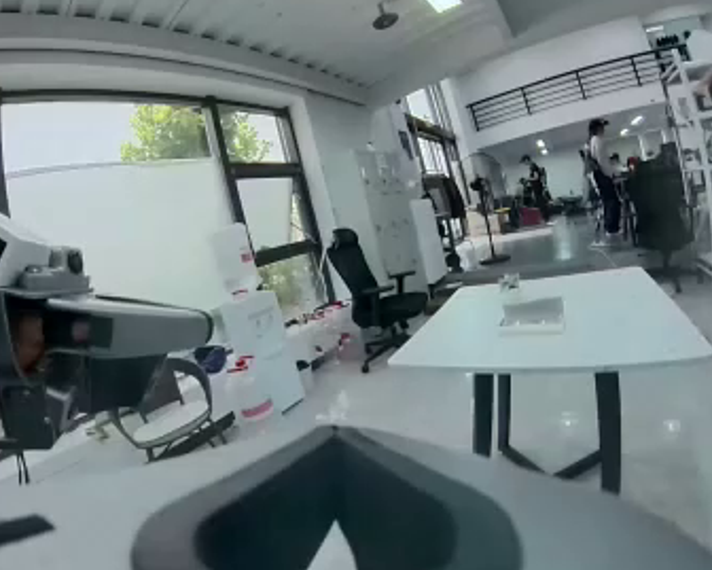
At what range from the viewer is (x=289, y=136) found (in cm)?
315.8

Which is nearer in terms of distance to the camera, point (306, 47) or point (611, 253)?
point (306, 47)

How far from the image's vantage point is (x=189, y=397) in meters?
1.681

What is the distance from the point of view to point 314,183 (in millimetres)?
3219

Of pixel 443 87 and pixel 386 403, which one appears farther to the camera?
pixel 443 87

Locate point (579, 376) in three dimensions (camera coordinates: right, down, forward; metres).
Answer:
(1.307, 0.538, 1.629)

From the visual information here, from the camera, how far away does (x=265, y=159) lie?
2.978 meters

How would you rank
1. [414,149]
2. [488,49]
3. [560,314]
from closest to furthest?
[560,314] < [488,49] < [414,149]

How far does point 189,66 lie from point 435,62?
266.2cm

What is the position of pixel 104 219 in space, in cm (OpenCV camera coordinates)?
(-172.7, -44.4, 180.9)

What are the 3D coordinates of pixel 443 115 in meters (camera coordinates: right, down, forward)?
(1.564, -2.962, 5.078)

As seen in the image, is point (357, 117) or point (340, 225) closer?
point (340, 225)

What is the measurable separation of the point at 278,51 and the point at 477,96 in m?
4.191

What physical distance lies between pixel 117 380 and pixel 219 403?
6.149 ft

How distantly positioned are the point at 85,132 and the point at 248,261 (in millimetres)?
1535

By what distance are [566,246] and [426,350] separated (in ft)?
13.475

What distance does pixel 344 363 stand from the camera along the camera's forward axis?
274.1 centimetres

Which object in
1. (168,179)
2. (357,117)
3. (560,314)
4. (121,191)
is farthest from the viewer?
(357,117)

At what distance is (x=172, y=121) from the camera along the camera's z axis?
2198 mm

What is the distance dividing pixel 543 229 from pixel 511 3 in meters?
3.775

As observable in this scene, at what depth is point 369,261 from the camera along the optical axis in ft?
10.158

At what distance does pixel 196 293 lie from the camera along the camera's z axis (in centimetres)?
235.1

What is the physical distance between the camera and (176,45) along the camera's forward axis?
1.762 m
